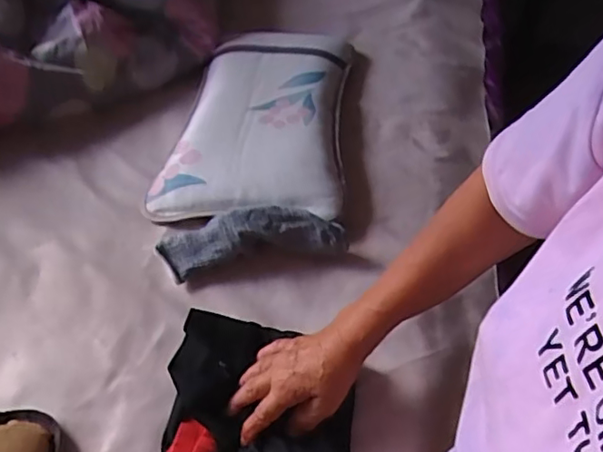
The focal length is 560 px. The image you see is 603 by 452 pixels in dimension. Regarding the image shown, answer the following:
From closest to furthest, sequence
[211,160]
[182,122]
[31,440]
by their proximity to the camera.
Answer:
[31,440] < [211,160] < [182,122]

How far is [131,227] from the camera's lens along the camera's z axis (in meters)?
0.721

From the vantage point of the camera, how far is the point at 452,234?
446 millimetres

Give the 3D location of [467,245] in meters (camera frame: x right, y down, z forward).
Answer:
(0.132, 0.016, 0.445)

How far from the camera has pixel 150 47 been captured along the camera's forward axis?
926 millimetres

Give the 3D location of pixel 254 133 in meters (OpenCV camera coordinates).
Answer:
(-0.065, -0.129, 0.782)

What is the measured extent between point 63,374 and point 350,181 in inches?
16.67

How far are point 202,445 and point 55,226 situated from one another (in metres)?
0.363

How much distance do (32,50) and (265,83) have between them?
13.84 inches

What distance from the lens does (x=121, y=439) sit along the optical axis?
0.534m

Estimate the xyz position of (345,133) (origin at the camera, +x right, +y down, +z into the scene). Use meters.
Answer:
(0.066, -0.139, 0.845)

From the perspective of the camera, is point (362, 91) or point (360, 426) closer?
point (360, 426)

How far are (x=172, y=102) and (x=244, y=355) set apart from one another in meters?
0.508

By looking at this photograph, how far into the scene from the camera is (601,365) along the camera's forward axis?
217 millimetres

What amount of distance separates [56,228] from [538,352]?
625 mm

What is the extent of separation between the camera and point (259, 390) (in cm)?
52.5

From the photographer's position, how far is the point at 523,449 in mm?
260

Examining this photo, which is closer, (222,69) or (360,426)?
(360,426)

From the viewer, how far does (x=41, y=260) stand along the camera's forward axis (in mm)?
677

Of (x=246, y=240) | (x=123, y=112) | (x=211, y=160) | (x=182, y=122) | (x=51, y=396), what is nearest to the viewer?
(x=51, y=396)

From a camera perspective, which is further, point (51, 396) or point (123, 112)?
point (123, 112)

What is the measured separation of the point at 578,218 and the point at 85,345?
0.510 m

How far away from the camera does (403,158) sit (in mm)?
835
